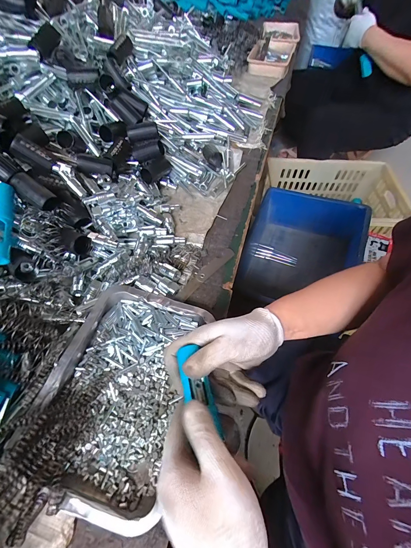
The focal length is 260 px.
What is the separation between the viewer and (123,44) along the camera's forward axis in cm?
57.5

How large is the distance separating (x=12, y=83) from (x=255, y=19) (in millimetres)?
1207

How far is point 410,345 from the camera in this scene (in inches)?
9.03

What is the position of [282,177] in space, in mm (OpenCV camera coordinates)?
(339, -426, 1153)

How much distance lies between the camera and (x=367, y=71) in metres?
0.951

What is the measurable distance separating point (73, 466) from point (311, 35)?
7.198 feet

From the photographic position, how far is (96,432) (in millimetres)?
318

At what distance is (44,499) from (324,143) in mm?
1546

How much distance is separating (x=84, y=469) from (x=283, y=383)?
1.151ft

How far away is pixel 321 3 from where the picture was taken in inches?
57.98

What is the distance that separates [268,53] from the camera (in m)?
0.950

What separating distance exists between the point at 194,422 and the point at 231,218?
0.396 meters

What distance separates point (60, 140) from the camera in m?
0.483

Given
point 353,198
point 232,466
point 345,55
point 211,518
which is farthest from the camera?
point 345,55

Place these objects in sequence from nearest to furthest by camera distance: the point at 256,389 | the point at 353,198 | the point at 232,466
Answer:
the point at 232,466 → the point at 256,389 → the point at 353,198

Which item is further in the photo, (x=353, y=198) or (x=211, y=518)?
(x=353, y=198)

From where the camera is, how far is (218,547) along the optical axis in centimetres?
16.6

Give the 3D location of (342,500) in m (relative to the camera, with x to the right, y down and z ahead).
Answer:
(0.125, 0.208, 0.240)

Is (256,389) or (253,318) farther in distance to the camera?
(253,318)

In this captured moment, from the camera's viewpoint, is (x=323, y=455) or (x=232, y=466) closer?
(x=232, y=466)

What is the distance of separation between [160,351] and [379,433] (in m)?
0.261

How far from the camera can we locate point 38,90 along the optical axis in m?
0.538

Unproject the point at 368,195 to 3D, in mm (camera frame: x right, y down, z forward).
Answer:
(725, -347, 1162)
